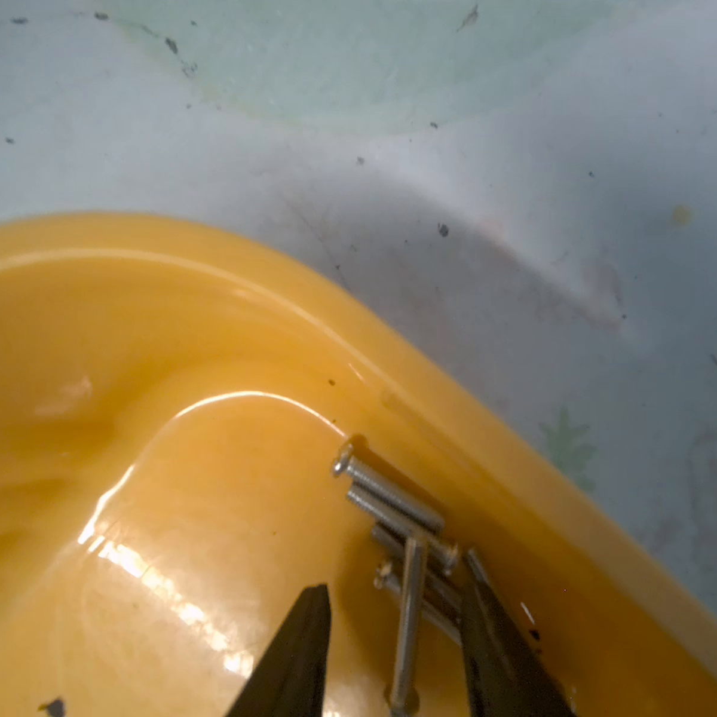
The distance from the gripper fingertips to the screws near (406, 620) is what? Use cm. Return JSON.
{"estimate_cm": 1.1}

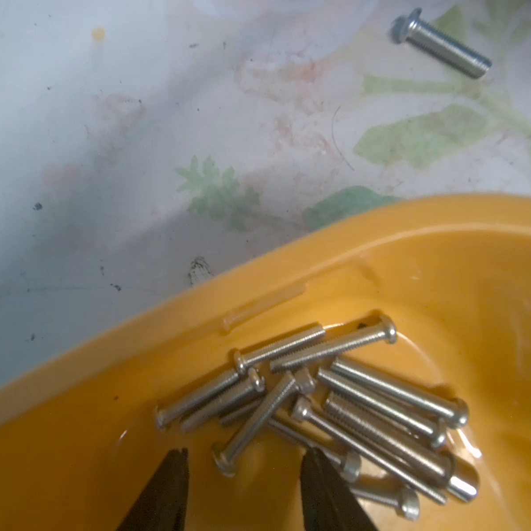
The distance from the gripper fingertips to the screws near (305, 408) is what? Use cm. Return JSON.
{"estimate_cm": 2.4}

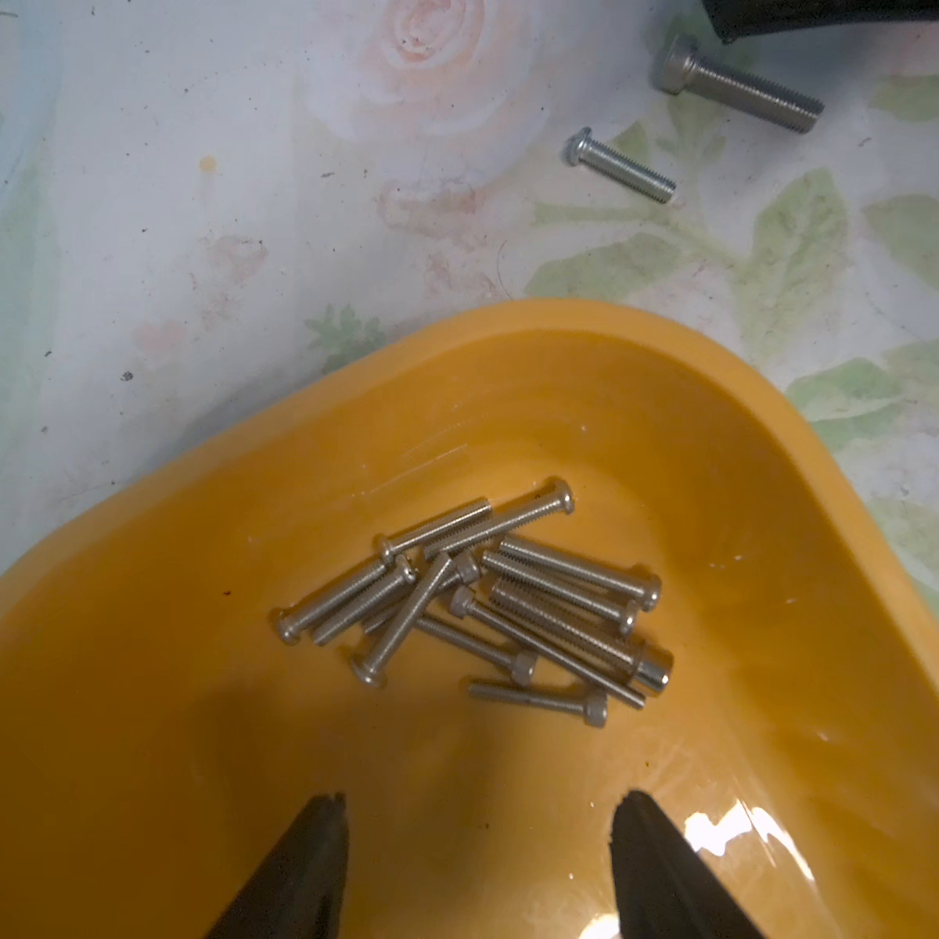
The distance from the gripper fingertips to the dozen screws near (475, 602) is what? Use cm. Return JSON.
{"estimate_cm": 5.3}

